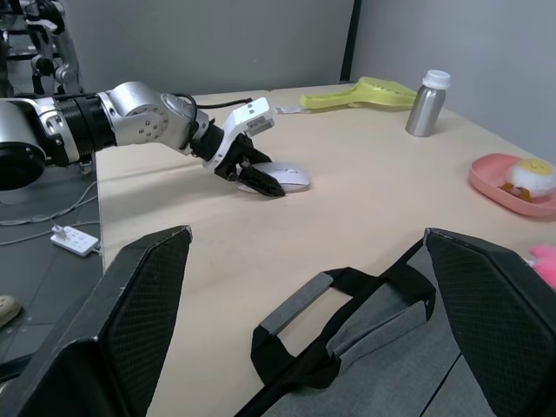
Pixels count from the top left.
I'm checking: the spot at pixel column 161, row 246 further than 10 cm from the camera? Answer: No.
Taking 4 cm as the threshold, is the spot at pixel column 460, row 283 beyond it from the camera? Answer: Yes.
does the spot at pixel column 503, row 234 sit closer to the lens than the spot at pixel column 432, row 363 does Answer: No.
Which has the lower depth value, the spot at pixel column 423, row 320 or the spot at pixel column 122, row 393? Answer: I'd say the spot at pixel column 122, row 393.
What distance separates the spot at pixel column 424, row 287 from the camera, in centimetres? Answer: It's about 31.0 cm away.
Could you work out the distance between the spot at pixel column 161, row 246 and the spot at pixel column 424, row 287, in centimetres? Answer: Looks like 28.7 cm.
